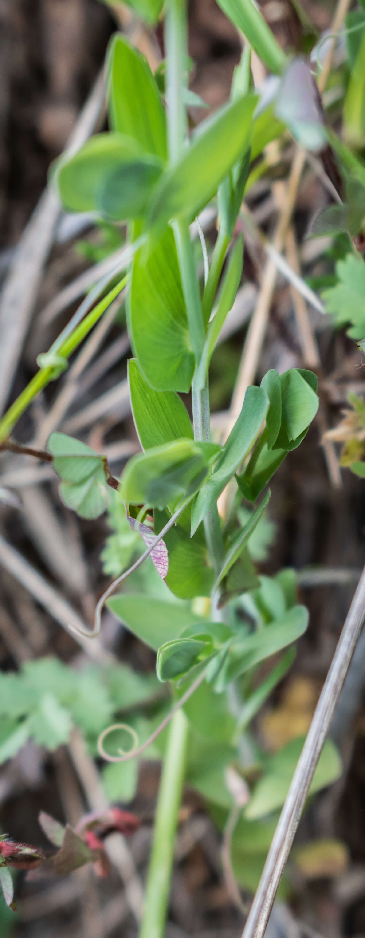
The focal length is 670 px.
the small green leaflet seen at 233,451 long side (inches): 0.9
the curled tendril seen at 121,580 end-to-end length (inches): 1.1
depth at the small green leaflet seen at 233,451 (inches): 3.6
depth of the green leaf seen at 161,318 (inches): 3.5
depth at the curled tendril seen at 121,580 (inches): 3.9
